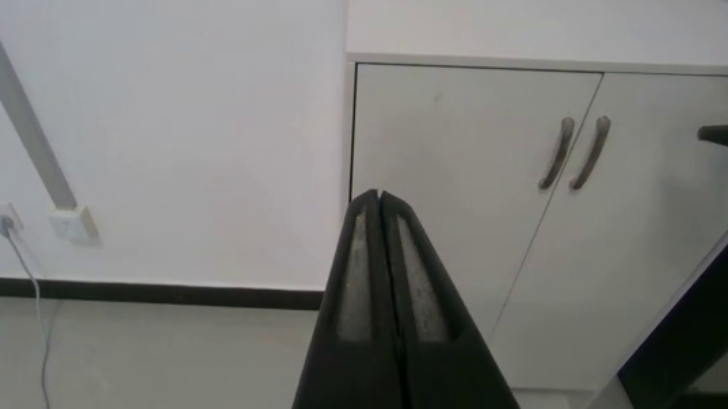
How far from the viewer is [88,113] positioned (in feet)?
2.654

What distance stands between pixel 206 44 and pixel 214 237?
1.474 feet

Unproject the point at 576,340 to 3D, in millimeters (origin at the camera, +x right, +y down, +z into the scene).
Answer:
(373, 240, 790)

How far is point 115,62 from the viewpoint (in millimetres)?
753

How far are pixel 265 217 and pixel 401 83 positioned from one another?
0.591m

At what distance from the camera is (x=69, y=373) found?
3.296 feet

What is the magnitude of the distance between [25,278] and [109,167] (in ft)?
1.604

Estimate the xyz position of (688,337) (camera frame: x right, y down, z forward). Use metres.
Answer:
(0.607, 0.251, 0.850)

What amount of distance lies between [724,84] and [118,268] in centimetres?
118.8

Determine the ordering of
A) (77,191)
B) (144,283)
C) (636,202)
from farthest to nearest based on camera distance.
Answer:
1. (144,283)
2. (77,191)
3. (636,202)

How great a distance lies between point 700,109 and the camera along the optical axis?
50.7cm

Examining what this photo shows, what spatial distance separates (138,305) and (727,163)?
1225mm

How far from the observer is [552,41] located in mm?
507

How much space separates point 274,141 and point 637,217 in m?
0.606

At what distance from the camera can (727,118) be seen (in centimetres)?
51.6

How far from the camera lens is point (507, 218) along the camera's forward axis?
0.604 meters

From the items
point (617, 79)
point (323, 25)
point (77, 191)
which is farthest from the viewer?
point (77, 191)

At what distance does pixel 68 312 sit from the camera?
1.113m

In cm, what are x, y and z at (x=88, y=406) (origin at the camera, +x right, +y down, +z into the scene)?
(-62.3, 45.8, 95.2)

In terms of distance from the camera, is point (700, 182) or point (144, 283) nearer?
point (700, 182)

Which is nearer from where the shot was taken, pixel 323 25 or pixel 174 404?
pixel 323 25

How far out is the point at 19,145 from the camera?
0.848m

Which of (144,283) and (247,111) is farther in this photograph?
(144,283)
